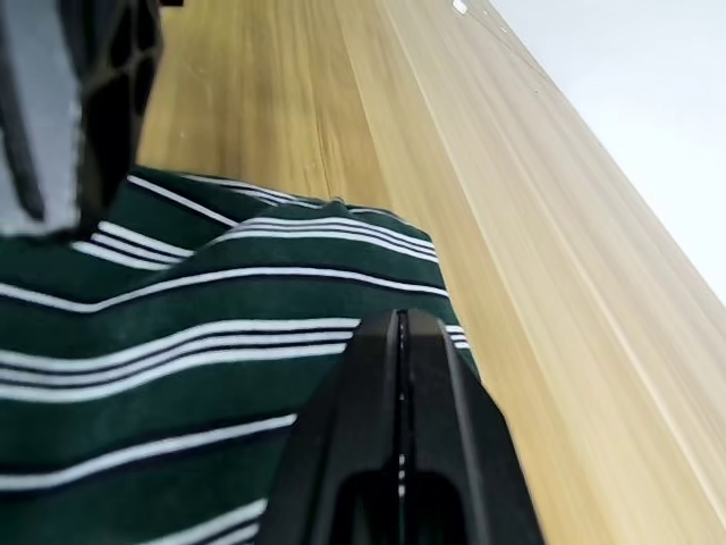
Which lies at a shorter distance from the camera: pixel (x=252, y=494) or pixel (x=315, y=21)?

pixel (x=252, y=494)

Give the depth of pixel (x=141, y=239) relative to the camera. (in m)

0.117

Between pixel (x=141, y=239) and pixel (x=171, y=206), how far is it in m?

0.028

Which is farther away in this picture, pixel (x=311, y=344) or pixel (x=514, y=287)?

pixel (x=514, y=287)

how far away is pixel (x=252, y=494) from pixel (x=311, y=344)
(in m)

0.041

